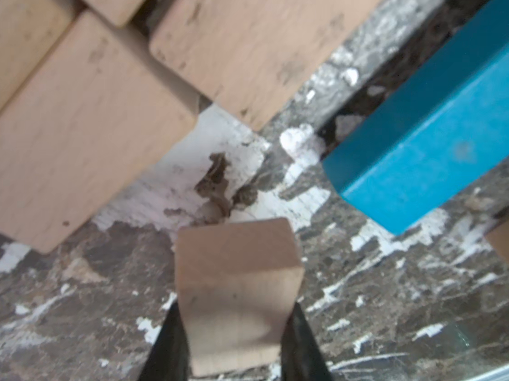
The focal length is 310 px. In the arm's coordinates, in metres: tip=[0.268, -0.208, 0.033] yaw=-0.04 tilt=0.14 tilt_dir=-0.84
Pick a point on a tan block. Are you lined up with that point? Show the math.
Tan block: at (237, 266)
Where the gripper would land: (233, 319)
Offset right in the picture ≈ 0.001 m
Offset up in the picture ≈ 0.032 m
Picture right, in the arm's axes = (cos(yaw), sin(yaw)) = (cos(-0.04), sin(-0.04)) = (0.999, -0.040)
Picture up, in the arm's axes = (-sin(yaw), cos(yaw)) = (0.040, 0.999)
Move = offset right × picture right + offset up × picture up = 0.001 × (0.999, -0.040) + 0.032 × (0.040, 0.999) = (0.002, 0.032) m
New position = tip + move = (0.268, -0.208) + (0.002, 0.032) = (0.270, -0.176) m
Length of the move = √(0.002² + 0.032²) = 0.032 m
Lined up (within 0.02 m)? 0.032 ≥ 0.02, so no
